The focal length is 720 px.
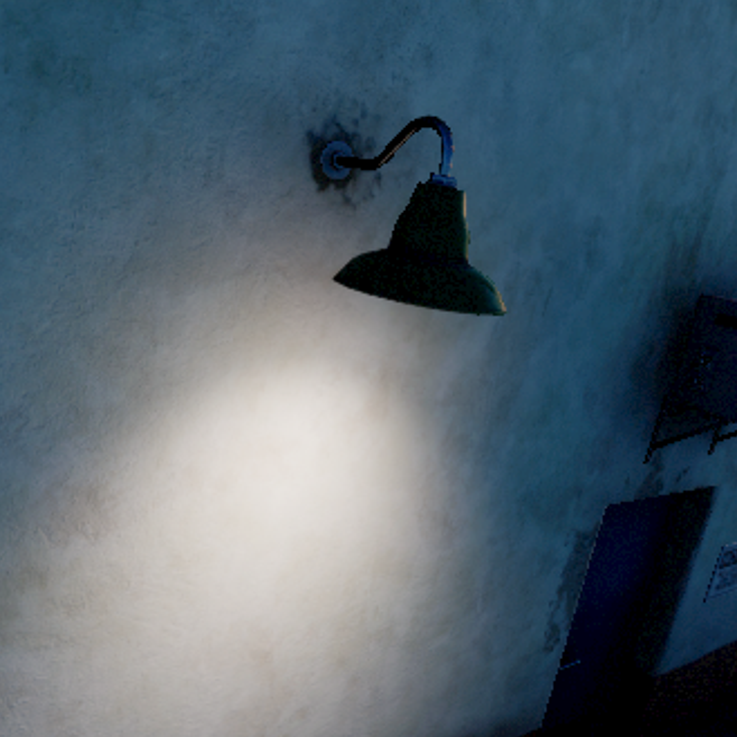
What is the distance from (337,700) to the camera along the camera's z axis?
2978mm

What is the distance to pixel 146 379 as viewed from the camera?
6.77 ft

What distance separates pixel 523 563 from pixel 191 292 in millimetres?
2216

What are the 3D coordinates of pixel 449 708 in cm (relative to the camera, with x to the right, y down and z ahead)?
(39, 167, 348)

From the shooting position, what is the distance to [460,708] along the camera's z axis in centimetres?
354

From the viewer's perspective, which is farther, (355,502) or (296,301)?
(355,502)

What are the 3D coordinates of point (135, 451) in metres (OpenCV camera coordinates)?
(-0.69, 0.25, 2.11)

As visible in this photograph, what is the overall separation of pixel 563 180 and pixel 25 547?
228cm

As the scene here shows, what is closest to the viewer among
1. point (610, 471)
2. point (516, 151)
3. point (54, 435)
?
point (54, 435)

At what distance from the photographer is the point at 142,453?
2123mm

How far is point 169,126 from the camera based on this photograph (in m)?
1.89

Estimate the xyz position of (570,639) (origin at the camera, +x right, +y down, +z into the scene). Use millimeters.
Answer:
(1210, 1640, 4313)

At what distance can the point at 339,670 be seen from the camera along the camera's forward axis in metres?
2.93

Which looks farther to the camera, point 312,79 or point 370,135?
point 370,135

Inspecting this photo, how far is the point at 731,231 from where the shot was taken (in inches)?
143

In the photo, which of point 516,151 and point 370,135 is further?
point 516,151

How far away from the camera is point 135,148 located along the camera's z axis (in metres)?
1.86

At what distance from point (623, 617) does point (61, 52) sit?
445 cm

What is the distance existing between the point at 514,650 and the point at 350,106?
110 inches

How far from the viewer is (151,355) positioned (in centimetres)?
205

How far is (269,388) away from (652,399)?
2.25 meters

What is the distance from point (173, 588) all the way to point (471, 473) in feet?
4.32

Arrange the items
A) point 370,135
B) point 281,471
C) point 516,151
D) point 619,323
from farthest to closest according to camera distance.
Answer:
point 619,323
point 516,151
point 281,471
point 370,135
